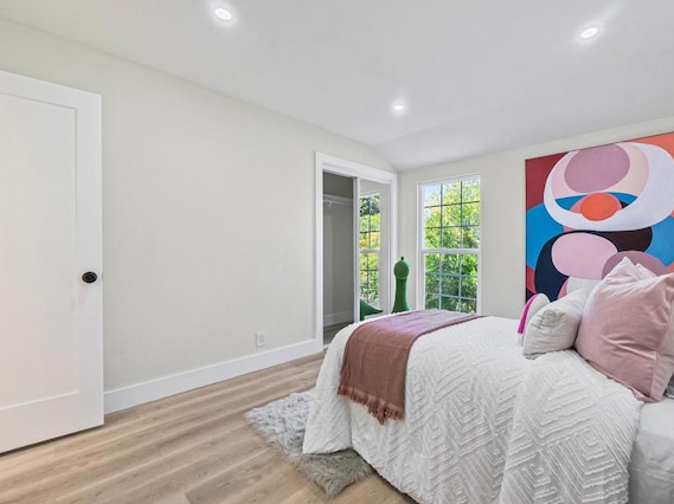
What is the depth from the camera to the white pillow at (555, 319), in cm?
136.2
